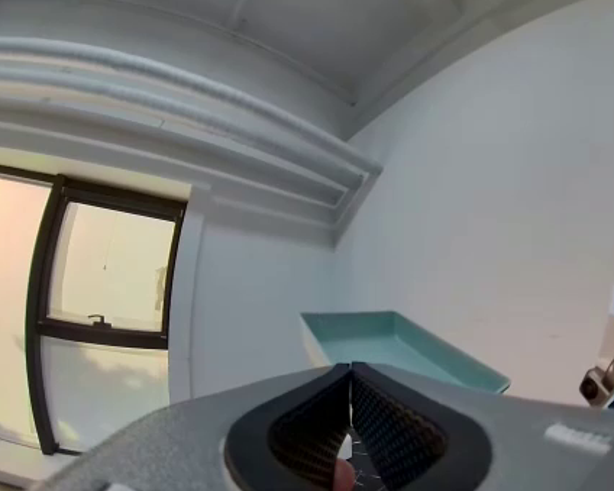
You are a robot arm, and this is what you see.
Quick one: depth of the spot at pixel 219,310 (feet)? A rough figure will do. 4
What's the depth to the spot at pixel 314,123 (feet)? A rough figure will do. 6
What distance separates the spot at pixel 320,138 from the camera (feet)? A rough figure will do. 4
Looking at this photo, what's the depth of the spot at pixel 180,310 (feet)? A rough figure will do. 4
